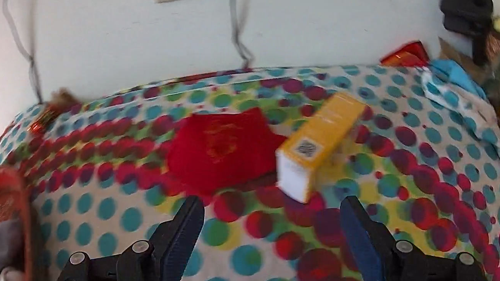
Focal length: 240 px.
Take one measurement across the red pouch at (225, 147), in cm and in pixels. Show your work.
Real size ≈ 5.9 cm
Edge pixels: (222, 114), (230, 186)
Apparent size = √((230 − 222)² + (186 − 114)²) = 72 px
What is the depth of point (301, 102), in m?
0.268
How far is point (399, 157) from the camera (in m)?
0.213
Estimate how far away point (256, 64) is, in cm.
31.0
